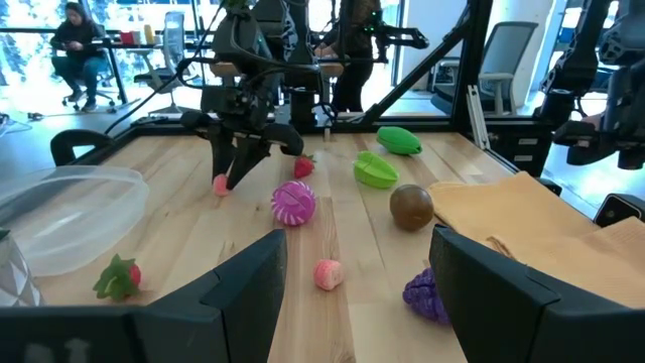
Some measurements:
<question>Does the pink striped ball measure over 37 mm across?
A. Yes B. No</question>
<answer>A</answer>
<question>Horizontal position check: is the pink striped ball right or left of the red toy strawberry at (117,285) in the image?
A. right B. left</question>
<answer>A</answer>
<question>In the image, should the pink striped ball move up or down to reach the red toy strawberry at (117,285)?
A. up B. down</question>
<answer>B</answer>
